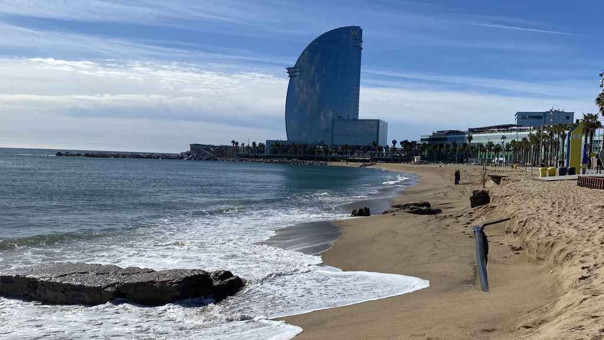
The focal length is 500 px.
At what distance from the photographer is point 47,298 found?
891cm

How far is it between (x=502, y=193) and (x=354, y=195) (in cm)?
1813

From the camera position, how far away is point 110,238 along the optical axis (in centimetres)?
1619

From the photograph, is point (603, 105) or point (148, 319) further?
point (603, 105)

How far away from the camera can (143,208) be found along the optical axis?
86.4ft

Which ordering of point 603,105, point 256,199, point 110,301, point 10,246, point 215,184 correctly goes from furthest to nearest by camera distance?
point 215,184 > point 603,105 > point 256,199 > point 10,246 > point 110,301

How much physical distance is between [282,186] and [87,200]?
22903 mm

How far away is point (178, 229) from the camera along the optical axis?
18.2 meters

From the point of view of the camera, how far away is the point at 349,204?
2944 centimetres

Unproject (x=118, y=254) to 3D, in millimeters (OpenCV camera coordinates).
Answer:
(-4871, 2228, 13234)

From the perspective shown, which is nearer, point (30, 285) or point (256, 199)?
point (30, 285)

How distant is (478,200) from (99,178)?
49010 millimetres

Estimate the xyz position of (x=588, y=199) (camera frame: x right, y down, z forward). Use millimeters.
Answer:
(9232, 941, 16094)

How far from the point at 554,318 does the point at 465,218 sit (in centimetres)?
1191

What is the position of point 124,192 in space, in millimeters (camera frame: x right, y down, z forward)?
(-13437, 1677, 37844)

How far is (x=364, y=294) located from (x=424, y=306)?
1.66m

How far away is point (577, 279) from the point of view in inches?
274

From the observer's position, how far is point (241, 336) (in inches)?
274

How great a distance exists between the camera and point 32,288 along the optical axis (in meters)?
8.98

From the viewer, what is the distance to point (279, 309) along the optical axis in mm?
8281

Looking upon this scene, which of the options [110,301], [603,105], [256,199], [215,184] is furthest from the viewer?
[215,184]

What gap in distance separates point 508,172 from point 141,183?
40.3m

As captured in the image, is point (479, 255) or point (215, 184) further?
point (215, 184)
